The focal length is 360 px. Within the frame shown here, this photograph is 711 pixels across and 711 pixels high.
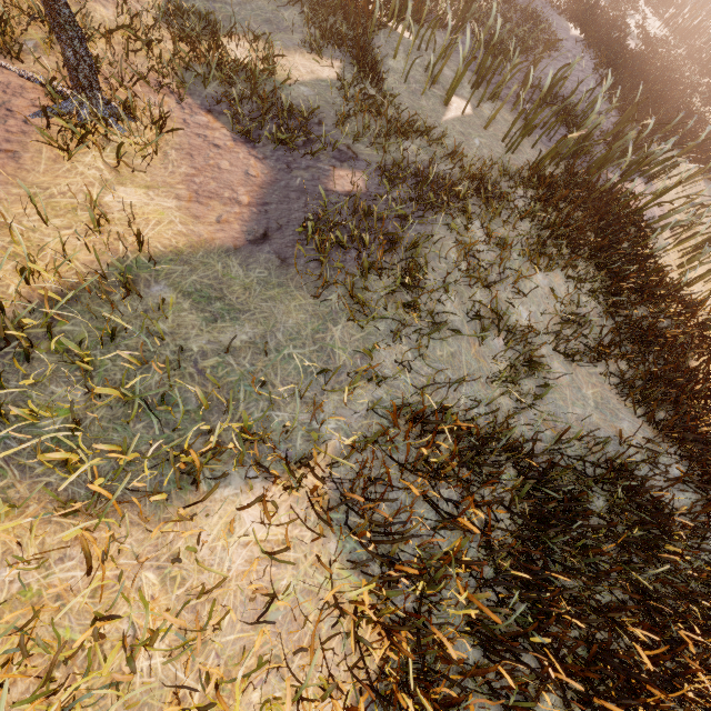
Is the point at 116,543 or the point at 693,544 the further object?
the point at 693,544

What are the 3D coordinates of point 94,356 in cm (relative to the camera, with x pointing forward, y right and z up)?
(281, -206, 0)

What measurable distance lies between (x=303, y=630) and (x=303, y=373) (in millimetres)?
1910

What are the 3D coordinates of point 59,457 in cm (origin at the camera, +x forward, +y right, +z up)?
(213, -178, -61)

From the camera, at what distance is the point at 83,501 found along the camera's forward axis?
2291mm

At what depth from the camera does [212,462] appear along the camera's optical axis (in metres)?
2.65

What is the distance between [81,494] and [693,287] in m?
12.3

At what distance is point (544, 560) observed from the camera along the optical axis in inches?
131

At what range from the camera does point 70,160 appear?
12.8 feet

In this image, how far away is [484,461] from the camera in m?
3.67

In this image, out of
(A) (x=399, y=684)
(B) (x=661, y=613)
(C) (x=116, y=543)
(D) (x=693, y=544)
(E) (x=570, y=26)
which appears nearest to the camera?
(C) (x=116, y=543)

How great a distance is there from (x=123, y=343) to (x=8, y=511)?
1.32 meters

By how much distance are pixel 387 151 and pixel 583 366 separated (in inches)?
183

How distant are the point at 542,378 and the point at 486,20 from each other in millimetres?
11476

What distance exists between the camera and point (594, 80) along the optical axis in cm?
1138

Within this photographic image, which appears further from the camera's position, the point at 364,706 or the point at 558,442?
the point at 558,442

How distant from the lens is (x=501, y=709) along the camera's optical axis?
110 inches

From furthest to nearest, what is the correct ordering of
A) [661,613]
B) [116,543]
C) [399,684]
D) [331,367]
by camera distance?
[661,613], [331,367], [399,684], [116,543]

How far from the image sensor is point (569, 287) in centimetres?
612

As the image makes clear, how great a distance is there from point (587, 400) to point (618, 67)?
556 inches

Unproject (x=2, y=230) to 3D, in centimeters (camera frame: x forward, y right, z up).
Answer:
(321, -318, 113)

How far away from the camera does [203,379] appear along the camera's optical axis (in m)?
2.97

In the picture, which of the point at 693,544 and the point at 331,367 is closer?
the point at 331,367
